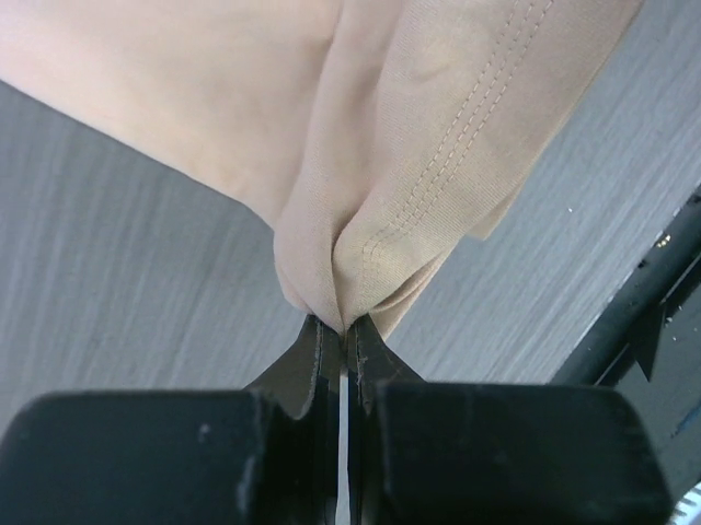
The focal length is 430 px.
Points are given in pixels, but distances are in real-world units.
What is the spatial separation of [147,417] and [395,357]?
7.0 centimetres

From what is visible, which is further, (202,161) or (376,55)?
(202,161)

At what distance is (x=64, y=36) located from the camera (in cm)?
19.5

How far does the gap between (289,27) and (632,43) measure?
0.175 meters

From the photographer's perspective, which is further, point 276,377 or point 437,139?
point 437,139

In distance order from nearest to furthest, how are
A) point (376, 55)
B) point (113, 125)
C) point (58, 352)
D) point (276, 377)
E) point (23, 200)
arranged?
point (276, 377), point (376, 55), point (113, 125), point (23, 200), point (58, 352)

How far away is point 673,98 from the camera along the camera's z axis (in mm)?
229

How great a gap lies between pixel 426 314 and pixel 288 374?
0.189 metres

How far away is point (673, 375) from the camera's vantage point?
0.281 metres

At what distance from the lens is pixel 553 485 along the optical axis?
3.0 cm

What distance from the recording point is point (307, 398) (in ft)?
0.235

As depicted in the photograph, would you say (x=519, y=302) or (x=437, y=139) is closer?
(x=437, y=139)

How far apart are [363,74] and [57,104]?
157 mm

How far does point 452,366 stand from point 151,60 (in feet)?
0.790

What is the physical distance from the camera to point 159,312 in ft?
0.854

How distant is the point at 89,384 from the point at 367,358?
255 millimetres

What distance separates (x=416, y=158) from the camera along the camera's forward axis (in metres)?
0.140

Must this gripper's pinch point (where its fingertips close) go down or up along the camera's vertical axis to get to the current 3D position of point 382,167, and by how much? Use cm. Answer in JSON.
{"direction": "up", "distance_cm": 5.1}

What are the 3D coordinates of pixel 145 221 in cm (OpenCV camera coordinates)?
(-11.7, -2.5, 24.3)

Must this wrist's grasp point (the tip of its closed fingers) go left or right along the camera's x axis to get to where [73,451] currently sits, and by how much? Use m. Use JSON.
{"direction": "left", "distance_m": 0.017}

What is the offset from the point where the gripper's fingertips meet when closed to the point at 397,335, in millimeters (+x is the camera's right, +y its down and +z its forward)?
(32, 26, 120)

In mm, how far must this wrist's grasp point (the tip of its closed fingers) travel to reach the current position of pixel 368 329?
34

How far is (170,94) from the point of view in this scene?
20.9 cm

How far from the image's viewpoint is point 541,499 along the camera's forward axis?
0.029 m

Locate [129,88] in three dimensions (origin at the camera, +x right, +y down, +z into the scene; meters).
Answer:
(-0.108, -0.086, 0.207)

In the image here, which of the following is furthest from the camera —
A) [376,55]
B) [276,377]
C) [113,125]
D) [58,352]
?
[58,352]

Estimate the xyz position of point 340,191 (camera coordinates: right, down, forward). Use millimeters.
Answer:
(-4, -24, 144)
